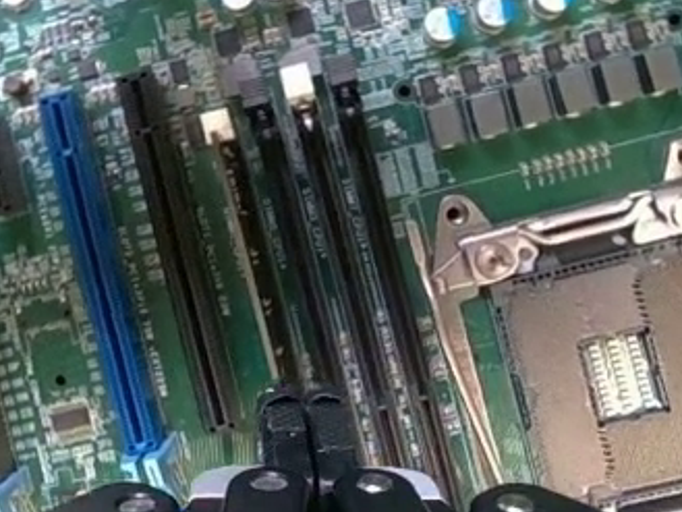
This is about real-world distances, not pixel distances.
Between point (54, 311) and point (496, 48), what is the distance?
0.423ft

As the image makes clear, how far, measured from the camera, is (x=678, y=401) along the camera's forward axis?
0.678 feet

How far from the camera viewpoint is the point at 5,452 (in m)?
0.203

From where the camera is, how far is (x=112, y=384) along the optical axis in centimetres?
19.5

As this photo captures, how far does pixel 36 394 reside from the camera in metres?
0.206

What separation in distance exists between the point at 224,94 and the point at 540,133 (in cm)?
7.7

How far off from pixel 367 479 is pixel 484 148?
0.347ft

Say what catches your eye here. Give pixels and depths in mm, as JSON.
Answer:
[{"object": "CPU socket", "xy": [627, 365], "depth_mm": 208}]

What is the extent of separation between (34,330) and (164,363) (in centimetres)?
3.5

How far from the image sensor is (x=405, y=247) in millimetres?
204

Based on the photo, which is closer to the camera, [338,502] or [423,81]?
[338,502]

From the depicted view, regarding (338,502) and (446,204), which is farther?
(446,204)

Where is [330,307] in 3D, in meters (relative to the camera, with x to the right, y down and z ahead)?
(-0.003, 0.012, 0.202)

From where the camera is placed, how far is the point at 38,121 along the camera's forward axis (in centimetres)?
20.1

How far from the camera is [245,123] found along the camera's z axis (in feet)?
0.656

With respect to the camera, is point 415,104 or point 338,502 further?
point 415,104

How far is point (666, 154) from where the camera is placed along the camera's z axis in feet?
0.669

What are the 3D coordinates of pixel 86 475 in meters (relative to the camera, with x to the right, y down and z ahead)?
(-0.066, 0.056, 0.208)
